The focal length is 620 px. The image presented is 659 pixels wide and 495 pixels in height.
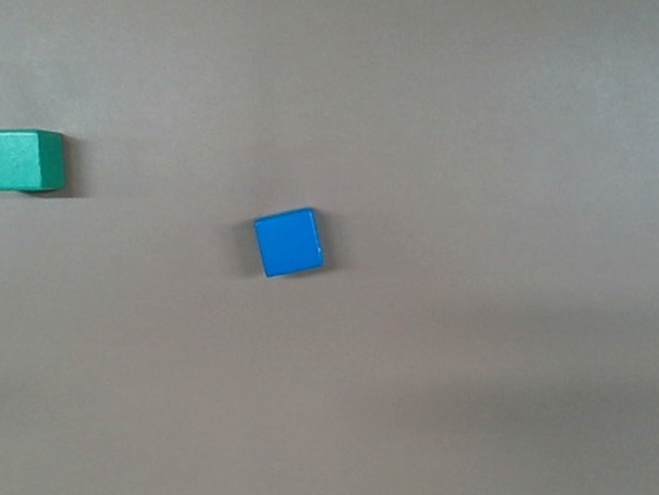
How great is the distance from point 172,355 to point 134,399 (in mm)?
59

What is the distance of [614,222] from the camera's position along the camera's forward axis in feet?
1.892

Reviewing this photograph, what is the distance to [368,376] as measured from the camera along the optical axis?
0.584 metres

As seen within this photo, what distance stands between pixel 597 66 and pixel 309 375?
0.369 meters

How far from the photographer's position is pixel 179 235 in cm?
56.3

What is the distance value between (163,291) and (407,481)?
0.299 metres

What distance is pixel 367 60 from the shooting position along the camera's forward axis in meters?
0.553

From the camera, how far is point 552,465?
60.0 centimetres

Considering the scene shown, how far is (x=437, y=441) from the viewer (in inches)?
23.35

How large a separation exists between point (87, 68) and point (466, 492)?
0.530 m

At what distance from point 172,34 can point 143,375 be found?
0.310 meters

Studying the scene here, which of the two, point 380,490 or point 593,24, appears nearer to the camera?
point 593,24

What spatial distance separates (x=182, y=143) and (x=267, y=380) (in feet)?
0.757

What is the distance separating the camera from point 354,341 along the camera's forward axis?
580 millimetres

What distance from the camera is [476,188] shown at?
56.8 centimetres

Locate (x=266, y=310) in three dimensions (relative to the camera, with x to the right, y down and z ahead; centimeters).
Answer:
(-5.9, 6.0, 57.3)

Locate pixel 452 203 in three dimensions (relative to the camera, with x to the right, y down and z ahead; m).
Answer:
(0.109, -0.038, 0.569)

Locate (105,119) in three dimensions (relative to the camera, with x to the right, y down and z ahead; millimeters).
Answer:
(-199, -113, 549)

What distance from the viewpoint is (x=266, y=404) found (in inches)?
22.95

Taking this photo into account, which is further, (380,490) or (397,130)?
(380,490)
